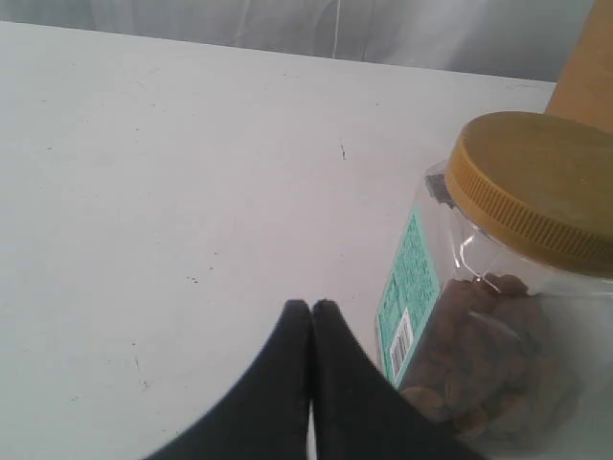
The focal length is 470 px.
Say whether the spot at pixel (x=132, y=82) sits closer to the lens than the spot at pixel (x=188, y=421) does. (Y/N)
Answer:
N.
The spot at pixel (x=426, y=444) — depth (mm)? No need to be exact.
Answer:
Roughly 62 millimeters.
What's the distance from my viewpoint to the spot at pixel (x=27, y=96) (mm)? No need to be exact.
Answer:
Roughly 493 millimeters.
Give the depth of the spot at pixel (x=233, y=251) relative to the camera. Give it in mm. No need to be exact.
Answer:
Roughly 351 millimeters.
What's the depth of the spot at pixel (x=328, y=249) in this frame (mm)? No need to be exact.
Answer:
Roughly 367 millimeters.
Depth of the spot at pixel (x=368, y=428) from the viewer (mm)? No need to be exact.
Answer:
Roughly 66 millimeters.
